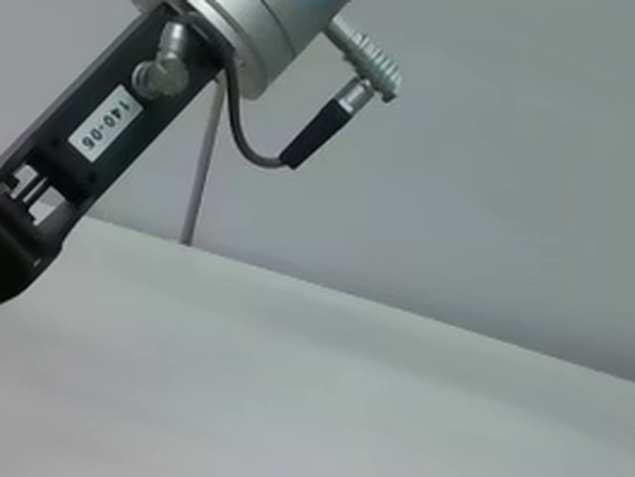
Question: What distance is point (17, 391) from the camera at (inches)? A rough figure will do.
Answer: Approximately 24 in

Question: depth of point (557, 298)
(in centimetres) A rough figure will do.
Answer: Approximately 83 cm

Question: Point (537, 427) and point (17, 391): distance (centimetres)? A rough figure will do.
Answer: Approximately 25 cm

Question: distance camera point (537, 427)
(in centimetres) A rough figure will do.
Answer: Approximately 72 cm

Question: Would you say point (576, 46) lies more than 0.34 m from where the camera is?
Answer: Yes

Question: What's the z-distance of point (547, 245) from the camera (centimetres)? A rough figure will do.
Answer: Approximately 82 cm

